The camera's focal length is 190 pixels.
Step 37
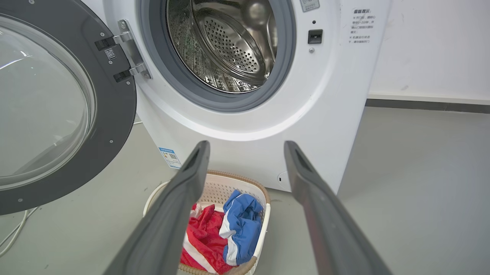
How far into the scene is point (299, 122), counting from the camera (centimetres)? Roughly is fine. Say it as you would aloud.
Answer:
forty-two centimetres
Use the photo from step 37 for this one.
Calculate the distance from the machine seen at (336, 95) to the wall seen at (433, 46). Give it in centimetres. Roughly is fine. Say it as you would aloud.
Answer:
seventy-three centimetres
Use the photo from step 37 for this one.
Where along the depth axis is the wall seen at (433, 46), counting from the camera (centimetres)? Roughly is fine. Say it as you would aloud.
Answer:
seventy centimetres
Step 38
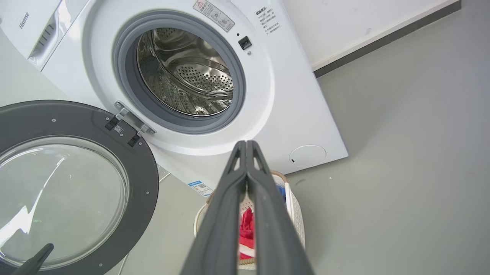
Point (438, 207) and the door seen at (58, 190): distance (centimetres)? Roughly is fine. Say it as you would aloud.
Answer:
ninety centimetres
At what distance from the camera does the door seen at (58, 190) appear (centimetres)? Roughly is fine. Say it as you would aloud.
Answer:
forty-four centimetres
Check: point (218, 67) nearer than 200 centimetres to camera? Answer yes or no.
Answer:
yes
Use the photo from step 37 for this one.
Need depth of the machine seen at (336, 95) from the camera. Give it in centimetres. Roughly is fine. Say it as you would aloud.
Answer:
thirty-five centimetres
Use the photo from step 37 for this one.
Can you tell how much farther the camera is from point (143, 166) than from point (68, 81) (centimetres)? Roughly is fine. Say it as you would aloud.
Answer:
forty-eight centimetres
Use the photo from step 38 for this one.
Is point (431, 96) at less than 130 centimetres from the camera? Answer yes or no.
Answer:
yes
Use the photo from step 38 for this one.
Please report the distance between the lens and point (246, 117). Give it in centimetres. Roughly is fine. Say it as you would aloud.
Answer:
fifty-five centimetres
